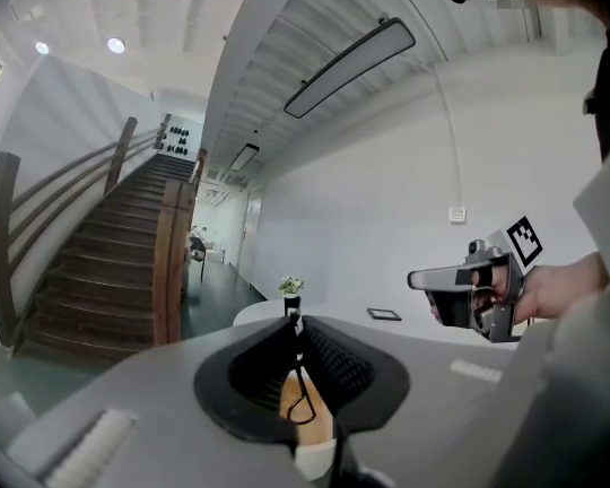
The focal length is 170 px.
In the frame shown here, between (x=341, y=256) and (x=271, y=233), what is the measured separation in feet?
5.030

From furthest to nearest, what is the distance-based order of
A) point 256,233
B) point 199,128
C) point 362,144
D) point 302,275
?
point 199,128, point 256,233, point 302,275, point 362,144

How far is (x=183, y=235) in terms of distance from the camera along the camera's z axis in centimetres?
83.3

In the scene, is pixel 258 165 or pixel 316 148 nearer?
pixel 316 148

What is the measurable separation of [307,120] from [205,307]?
113.62 inches

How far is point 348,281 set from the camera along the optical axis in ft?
4.625

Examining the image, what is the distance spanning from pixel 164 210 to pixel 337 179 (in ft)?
4.908

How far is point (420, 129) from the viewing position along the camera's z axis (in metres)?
0.972

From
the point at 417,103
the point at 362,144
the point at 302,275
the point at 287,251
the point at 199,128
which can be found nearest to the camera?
the point at 417,103

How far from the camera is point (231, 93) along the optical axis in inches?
53.62

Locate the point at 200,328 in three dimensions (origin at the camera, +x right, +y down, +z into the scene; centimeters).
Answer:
(-113.5, 93.8, 159.5)

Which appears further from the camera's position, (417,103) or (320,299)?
(320,299)

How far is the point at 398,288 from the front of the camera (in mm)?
1059

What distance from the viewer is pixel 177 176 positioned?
9.992ft

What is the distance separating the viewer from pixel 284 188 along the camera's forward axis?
2584 mm

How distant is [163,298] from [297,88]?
7.026ft

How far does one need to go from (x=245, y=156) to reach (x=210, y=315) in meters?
2.439

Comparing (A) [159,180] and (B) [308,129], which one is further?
(A) [159,180]

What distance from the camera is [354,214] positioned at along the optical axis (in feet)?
4.741

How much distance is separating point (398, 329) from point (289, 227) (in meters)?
1.839

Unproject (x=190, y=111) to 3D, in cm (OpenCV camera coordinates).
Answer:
(-398.9, -460.3, 425.1)

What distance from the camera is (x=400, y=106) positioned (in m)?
1.093

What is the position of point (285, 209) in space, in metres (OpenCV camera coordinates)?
(-0.291, -0.508, 2.456)
